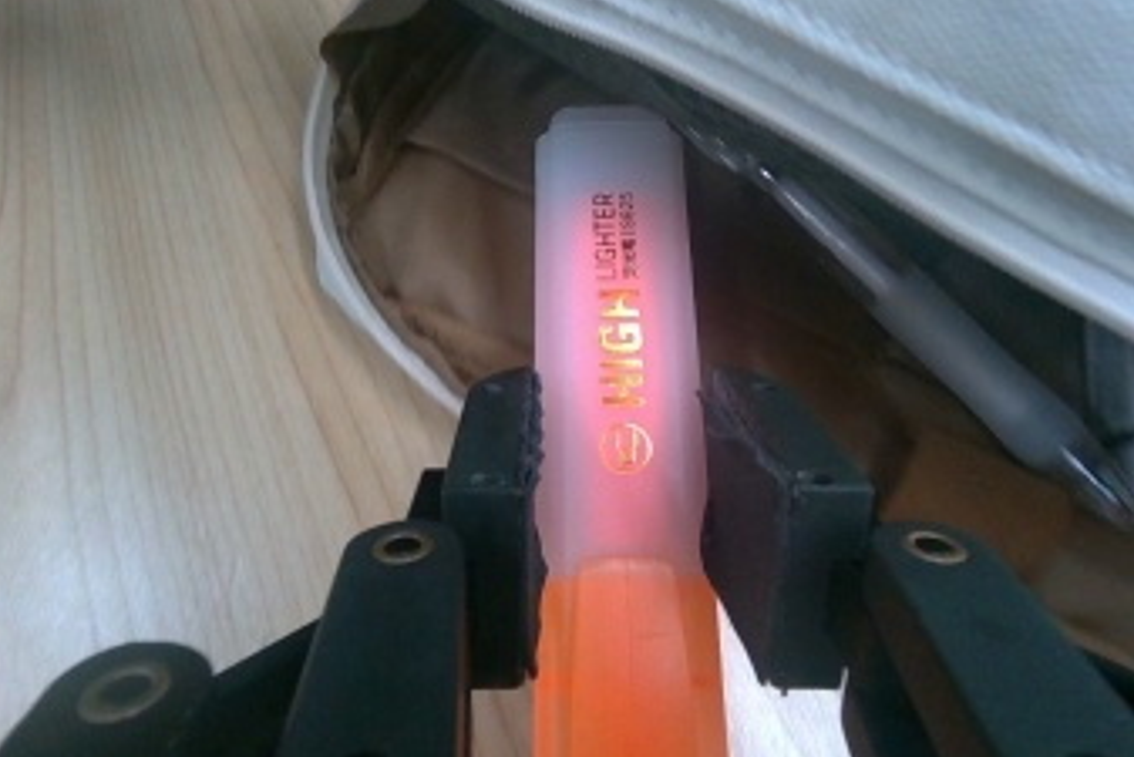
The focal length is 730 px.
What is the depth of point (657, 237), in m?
0.11
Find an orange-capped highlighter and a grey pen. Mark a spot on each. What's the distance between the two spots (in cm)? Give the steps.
Orange-capped highlighter: pixel (630, 725), depth ≈ 8.0 cm
Grey pen: pixel (1011, 402), depth ≈ 12.5 cm
Offset in the image plane ≈ 7.8 cm
Depth offset = 12.5 − 8.0 = 4.5 cm
Total distance = √(offset in the image plane² + depth offset²) = √(7.8² + 4.5²) = 9.0 cm
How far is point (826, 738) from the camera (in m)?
0.12
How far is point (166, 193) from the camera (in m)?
0.16
